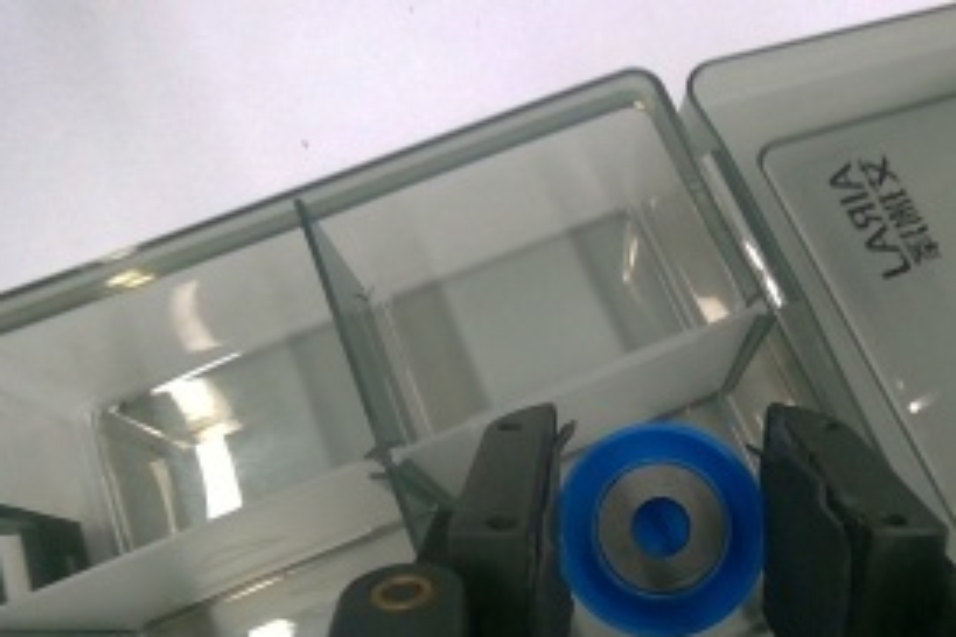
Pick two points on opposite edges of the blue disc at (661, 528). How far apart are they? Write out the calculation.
Actual size ≈ 2.6 cm
Edge pixels: (661, 425), (661, 635)
Apparent size = 635 − 425 = 210 px
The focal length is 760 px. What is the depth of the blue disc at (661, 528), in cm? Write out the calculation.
Distance from the camera = focal length × actual size / apparent size = 760 × 2.6 / 210 = 9.4 cm
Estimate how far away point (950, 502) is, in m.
0.145
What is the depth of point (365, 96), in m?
0.176
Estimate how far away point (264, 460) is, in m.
0.154
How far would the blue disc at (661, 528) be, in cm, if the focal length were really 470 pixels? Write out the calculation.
Distance from the camera = focal length × actual size / apparent size = 470 × 2.6 / 210 = 5.8 cm
